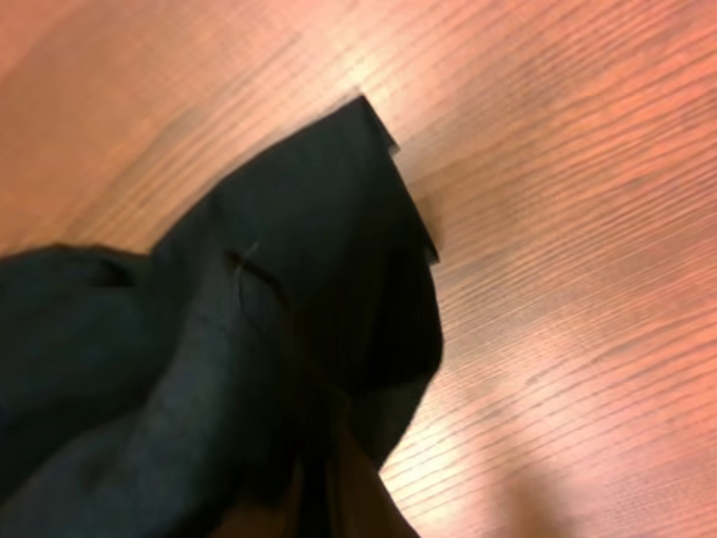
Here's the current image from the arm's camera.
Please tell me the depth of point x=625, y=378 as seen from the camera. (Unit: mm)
353 mm.
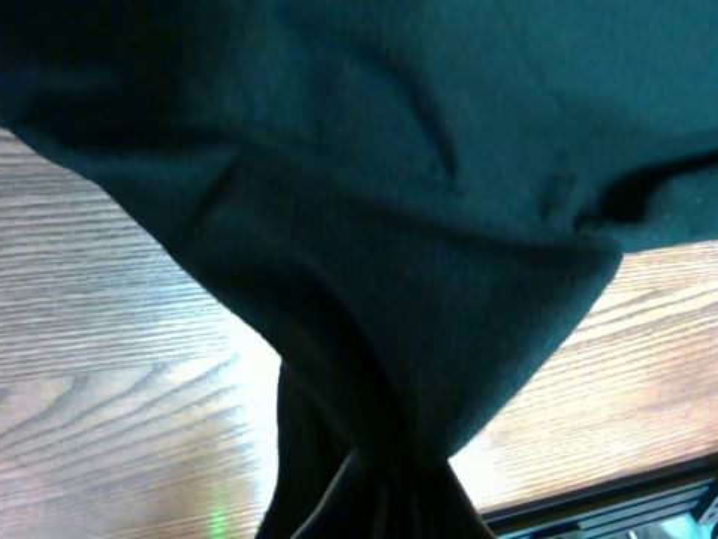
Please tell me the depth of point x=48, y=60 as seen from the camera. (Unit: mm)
142 mm.
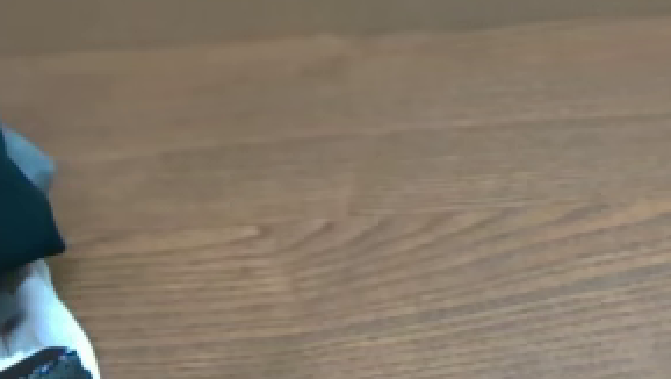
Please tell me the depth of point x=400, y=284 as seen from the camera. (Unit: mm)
358 mm.
